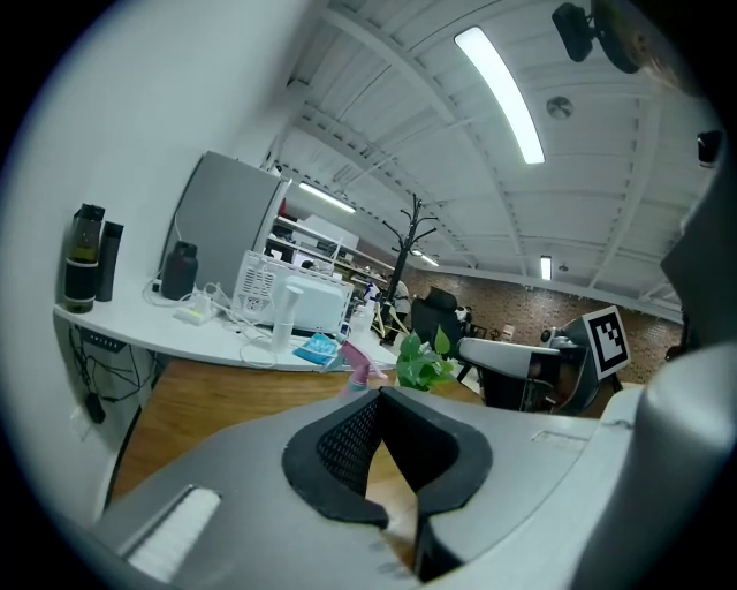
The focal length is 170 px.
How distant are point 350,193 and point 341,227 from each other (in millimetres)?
908

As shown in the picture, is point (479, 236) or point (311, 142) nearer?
point (311, 142)

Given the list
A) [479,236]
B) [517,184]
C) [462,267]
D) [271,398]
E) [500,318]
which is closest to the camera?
[271,398]

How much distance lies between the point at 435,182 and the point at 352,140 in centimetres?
129.1

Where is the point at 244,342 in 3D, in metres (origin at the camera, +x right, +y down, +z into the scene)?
(-0.361, 0.136, 0.427)

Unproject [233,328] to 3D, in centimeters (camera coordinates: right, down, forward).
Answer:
(-43.9, 10.8, 46.6)

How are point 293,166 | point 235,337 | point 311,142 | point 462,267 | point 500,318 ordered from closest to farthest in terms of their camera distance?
1. point 235,337
2. point 311,142
3. point 293,166
4. point 500,318
5. point 462,267

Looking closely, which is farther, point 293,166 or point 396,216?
point 396,216

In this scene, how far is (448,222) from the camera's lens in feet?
10.327

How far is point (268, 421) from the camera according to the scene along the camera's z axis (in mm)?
63

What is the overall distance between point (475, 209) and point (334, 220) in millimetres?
2847

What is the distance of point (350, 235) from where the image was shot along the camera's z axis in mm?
4232

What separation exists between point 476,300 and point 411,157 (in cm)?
372.7

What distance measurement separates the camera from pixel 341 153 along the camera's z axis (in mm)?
1947

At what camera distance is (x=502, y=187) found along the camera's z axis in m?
1.702

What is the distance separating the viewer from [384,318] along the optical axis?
111.9cm

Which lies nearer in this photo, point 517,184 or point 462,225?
point 517,184

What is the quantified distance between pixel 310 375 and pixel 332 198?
10.004ft

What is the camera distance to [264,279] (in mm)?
542

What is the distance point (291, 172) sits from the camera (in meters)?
2.828

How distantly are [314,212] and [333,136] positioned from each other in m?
1.814

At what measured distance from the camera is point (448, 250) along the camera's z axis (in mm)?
4199

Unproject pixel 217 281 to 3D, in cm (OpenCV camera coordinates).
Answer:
(-85.4, -7.5, 78.3)
